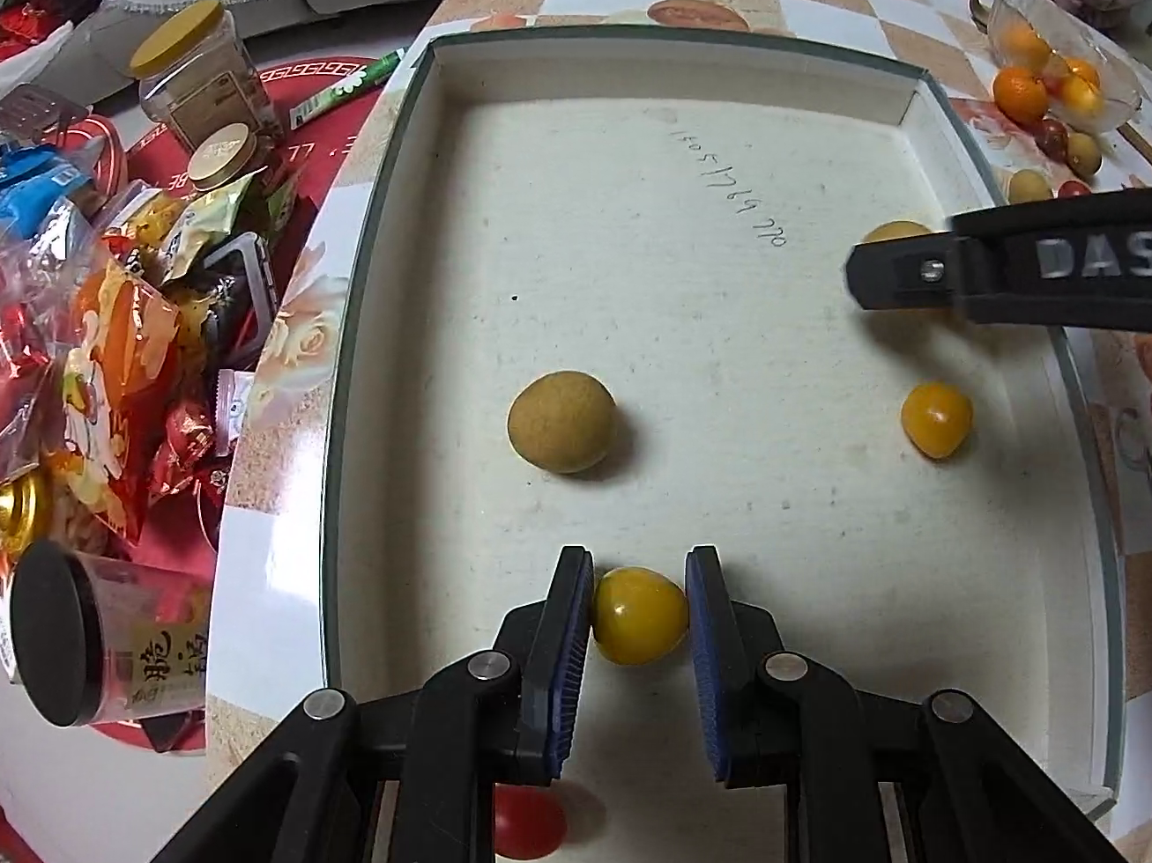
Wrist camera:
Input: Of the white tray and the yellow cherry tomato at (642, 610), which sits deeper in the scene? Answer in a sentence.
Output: The white tray is the farther one.
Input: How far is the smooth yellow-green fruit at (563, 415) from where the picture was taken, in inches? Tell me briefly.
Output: 4.8 in.
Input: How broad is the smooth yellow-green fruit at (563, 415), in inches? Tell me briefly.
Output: Looks like 1.0 in.
